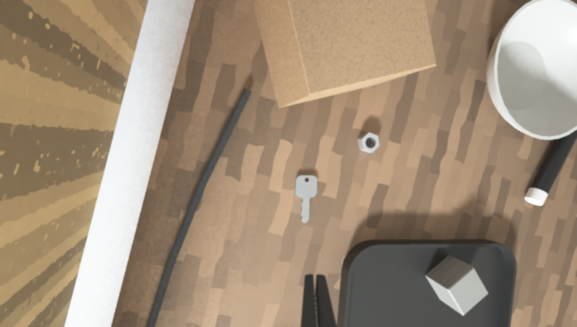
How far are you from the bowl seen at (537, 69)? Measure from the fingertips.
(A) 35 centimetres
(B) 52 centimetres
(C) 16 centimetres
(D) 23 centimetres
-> (A) 35 centimetres
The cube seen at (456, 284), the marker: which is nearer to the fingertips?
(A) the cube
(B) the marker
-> (A) the cube
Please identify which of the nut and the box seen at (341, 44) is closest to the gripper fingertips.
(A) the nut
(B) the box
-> (B) the box
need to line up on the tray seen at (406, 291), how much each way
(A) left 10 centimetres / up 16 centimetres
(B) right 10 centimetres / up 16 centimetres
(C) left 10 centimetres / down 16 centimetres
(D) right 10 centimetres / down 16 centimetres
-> (D) right 10 centimetres / down 16 centimetres
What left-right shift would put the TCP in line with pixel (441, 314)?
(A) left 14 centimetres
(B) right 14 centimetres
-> (B) right 14 centimetres
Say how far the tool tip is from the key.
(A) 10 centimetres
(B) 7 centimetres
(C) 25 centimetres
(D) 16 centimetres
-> (D) 16 centimetres
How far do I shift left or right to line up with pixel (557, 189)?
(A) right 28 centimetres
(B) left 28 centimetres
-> (A) right 28 centimetres
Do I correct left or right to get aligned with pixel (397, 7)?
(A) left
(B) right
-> (B) right
